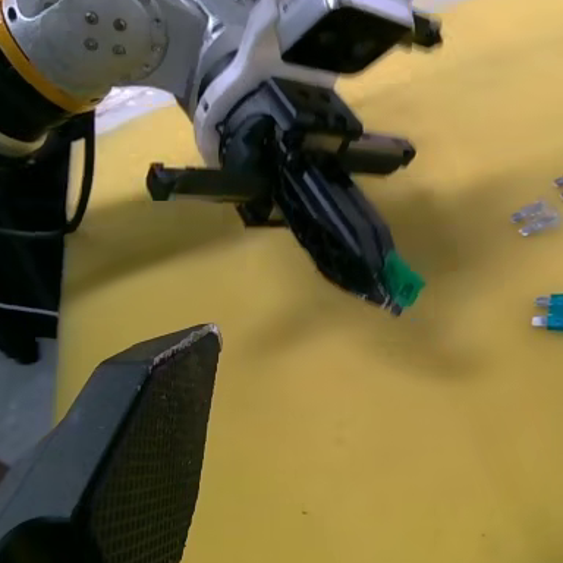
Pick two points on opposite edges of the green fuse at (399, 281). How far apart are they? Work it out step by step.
Physical size ~ 1.8 cm
Edge pixels: (382, 265), (416, 298)
Size in the image = sqrt((416 - 382)**2 + (298 - 265)**2) = 47 px
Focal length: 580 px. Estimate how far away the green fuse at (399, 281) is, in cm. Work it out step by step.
Distance = focal length * physical size / size in the image = 580 * 1.8 / 47 = 22.2 cm
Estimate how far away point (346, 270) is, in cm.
21.9
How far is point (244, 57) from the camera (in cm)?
23.1
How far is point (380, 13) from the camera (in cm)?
20.8
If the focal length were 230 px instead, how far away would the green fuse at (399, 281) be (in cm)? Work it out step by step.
Distance = focal length * physical size / size in the image = 230 * 1.8 / 47 = 8.8 cm
